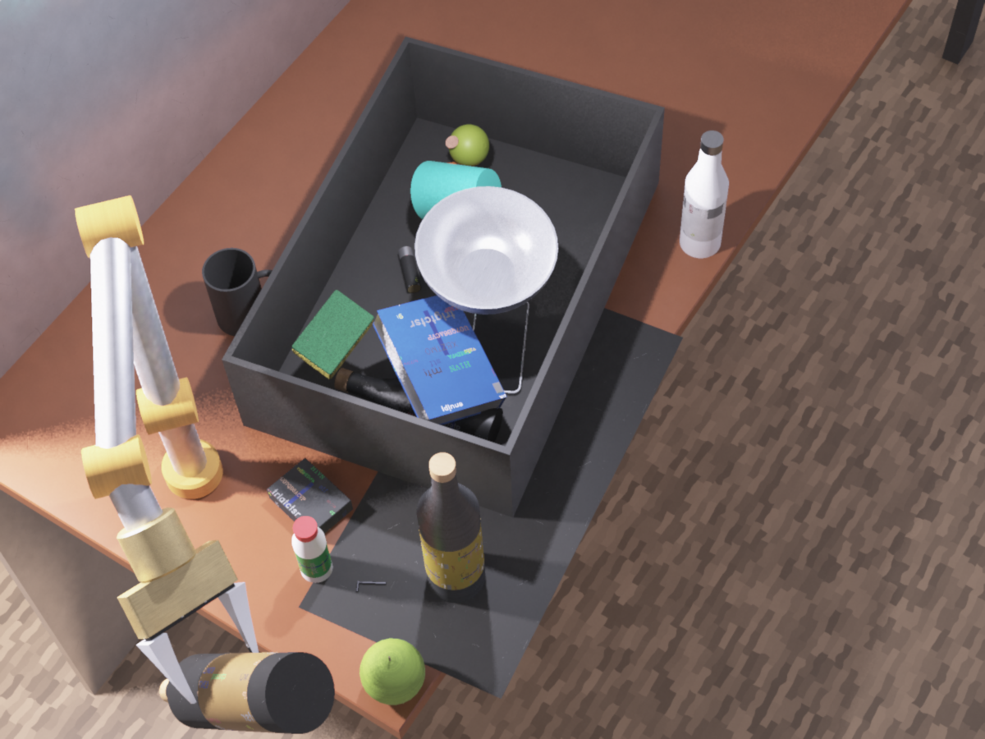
Operator: Quick sanity check: the bowl seen at (486, 250) more than 1 metre out from the camera? True or false?
Robot: True
Operator: What is the distance between the sponge seen at (332, 334) and the bottle seen at (254, 692), measured point to point?
Robot: As the crow flies, the sponge seen at (332, 334) to the bottle seen at (254, 692) is 0.56 metres.
Operator: Please report the distance between the lens and the battery seen at (410, 269).
Robot: The photo places the battery seen at (410, 269) at a depth of 2.39 metres.
Operator: Can you measure the bowl seen at (486, 250) to the battery seen at (410, 269)?
Robot: The distance from the bowl seen at (486, 250) to the battery seen at (410, 269) is 0.15 metres.
Operator: How do the bottle seen at (254, 692) and the point at (524, 377) compare, which is closer to the camera?
Robot: Checking the bottle seen at (254, 692) against the point at (524, 377), the one with less depth is the bottle seen at (254, 692).
Operator: How far do you reckon the point at (587, 491) is from the point at (277, 422)?
Robot: The vector from the point at (587, 491) to the point at (277, 422) has a length of 0.43 metres.
